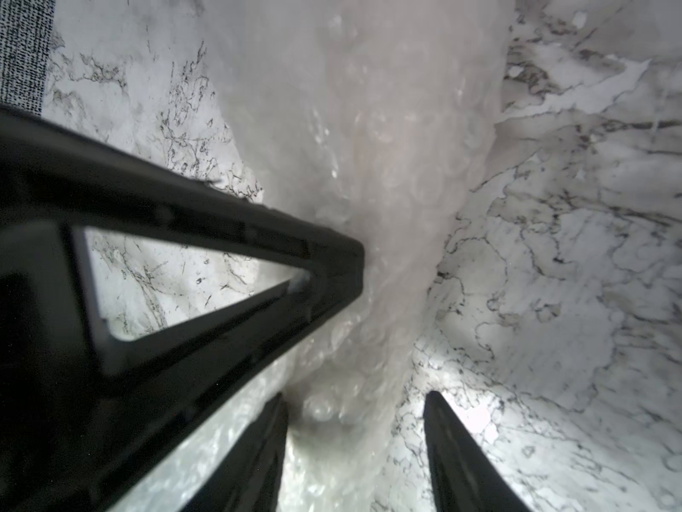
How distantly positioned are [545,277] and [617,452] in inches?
2.39

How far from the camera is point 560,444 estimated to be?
105 millimetres

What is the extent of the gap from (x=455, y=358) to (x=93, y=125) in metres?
0.355

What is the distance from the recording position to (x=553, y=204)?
0.102m

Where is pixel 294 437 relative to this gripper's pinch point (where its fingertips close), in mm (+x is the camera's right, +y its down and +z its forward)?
(-23, 12, 9)

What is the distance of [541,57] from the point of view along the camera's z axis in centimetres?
10.1

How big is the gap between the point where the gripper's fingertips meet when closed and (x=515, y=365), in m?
0.066

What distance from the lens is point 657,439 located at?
0.091 metres

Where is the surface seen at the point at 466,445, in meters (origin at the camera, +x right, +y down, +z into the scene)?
(0.031, 0.043, 0.070)

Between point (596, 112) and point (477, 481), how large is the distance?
0.378 feet

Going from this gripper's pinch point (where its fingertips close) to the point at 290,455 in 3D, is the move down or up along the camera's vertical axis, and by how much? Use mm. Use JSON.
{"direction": "down", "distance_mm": 20}

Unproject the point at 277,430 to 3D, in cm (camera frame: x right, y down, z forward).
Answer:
(-1.8, 4.7, 8.6)

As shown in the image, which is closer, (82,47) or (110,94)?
(110,94)

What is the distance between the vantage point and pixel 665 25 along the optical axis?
0.276ft

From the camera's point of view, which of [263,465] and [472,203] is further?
[472,203]

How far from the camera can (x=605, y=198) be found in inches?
3.71

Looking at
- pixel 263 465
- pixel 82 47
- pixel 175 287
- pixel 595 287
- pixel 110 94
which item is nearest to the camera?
pixel 263 465

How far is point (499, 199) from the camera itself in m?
0.111

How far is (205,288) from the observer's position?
20.6cm

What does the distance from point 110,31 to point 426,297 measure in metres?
0.334

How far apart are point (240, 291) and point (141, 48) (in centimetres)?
20.2

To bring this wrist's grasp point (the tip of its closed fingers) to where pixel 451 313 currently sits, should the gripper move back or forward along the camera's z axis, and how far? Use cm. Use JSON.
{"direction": "forward", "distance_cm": 2.7}

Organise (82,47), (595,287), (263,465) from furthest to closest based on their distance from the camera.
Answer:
(82,47)
(595,287)
(263,465)

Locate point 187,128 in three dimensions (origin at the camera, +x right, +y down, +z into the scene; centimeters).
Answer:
(-10.7, -8.4, 20.7)

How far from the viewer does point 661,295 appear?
89 millimetres

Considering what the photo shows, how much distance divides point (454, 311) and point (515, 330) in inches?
0.94

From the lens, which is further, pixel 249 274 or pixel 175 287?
pixel 175 287
